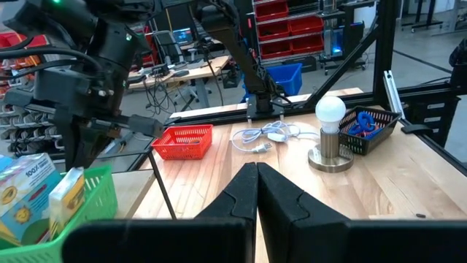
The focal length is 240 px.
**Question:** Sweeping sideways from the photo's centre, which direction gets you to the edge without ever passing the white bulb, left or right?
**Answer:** left

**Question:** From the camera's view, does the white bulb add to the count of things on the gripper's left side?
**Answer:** no

